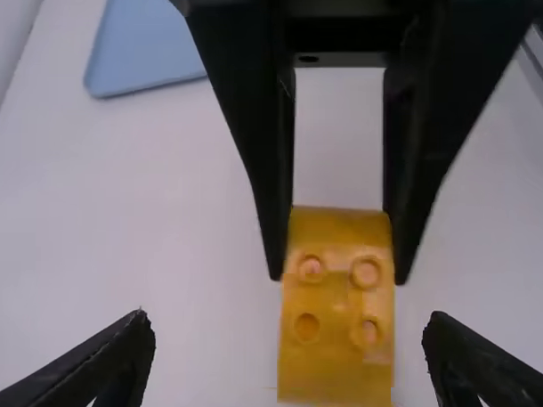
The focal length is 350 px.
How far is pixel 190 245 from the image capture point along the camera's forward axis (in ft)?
1.124

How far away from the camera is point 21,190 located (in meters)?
0.427

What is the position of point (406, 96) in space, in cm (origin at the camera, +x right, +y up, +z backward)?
(4.4, 3.5, -11.2)

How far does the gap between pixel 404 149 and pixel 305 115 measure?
309 mm

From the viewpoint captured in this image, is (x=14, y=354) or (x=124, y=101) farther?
(x=124, y=101)

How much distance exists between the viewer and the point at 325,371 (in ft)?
0.297

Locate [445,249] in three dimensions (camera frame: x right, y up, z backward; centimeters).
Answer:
(14.9, -4.0, -29.0)

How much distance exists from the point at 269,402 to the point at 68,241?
267mm

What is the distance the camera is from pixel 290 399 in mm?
93

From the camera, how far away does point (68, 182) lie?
41.6 cm

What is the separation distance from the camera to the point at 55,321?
1.102 ft

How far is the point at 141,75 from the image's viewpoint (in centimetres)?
47.4

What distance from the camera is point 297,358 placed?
0.092 metres

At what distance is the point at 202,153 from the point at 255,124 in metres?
0.320

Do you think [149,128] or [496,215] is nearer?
[496,215]

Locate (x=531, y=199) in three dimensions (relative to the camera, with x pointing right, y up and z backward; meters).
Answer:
(0.229, 0.004, -0.294)

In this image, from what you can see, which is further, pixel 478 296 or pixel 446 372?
pixel 478 296

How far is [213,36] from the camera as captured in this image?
0.075m

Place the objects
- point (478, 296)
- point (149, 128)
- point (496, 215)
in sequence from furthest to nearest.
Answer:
point (149, 128) > point (496, 215) > point (478, 296)

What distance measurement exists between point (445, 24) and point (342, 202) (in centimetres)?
26.6

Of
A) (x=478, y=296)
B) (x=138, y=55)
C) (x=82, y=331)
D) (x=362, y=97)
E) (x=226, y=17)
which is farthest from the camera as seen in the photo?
(x=138, y=55)

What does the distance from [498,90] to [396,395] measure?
1.029ft

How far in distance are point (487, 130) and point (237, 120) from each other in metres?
0.337
